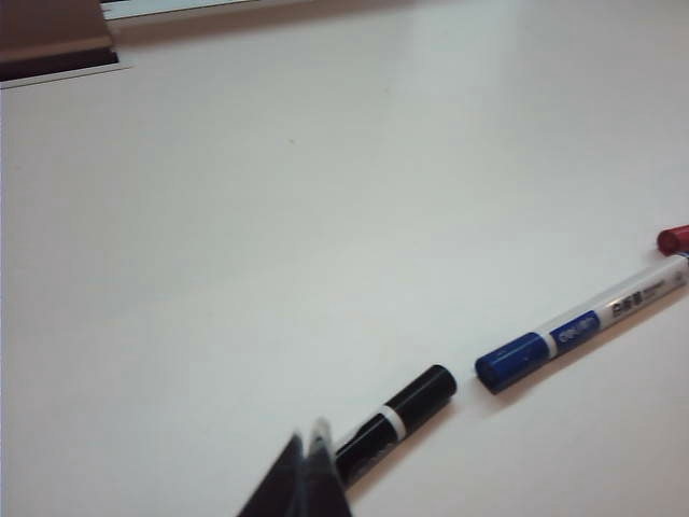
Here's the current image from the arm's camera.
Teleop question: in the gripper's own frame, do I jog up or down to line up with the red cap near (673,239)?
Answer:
Down
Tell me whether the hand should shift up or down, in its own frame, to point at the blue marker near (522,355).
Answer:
Down
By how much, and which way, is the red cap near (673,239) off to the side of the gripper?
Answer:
Right by 18.8 centimetres
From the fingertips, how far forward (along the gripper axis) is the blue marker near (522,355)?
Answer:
Roughly 10.4 centimetres
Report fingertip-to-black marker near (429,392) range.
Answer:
Roughly 11.8 centimetres
